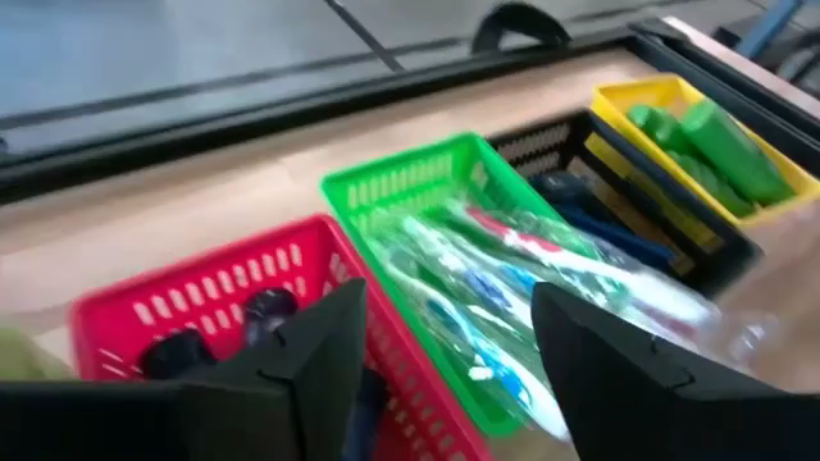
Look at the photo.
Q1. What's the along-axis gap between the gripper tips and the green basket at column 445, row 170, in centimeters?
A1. 17.3 cm

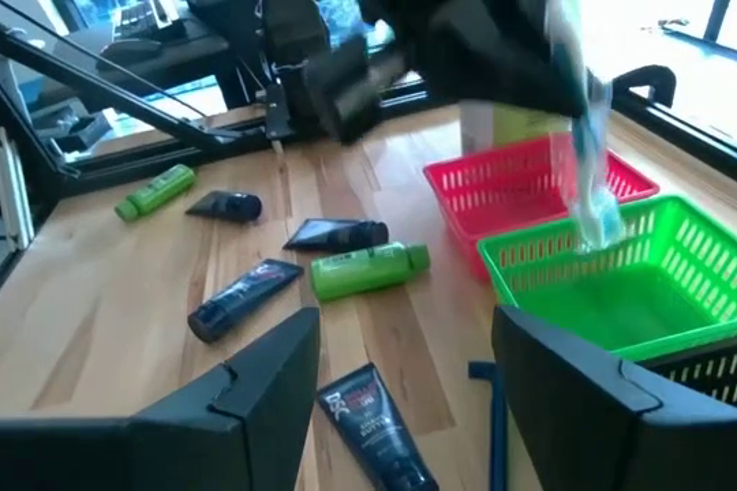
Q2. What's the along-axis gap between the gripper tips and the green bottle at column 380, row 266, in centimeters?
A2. 23.1 cm

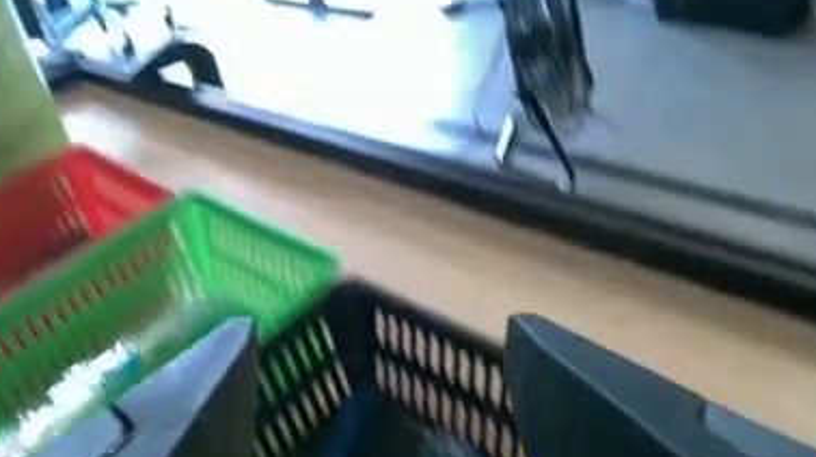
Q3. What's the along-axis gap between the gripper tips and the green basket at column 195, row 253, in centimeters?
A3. 24.5 cm

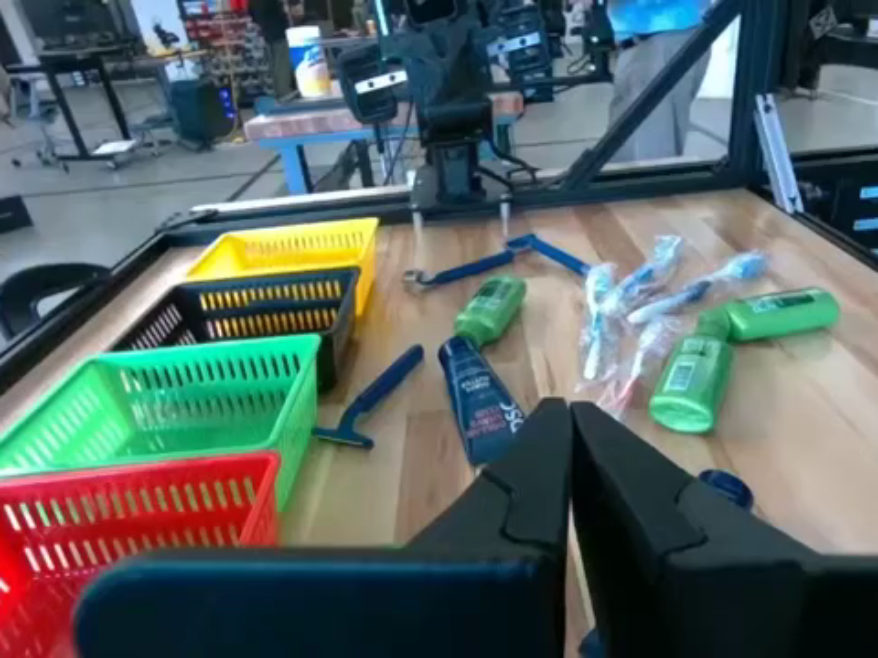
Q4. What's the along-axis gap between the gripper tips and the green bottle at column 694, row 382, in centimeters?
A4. 22.9 cm

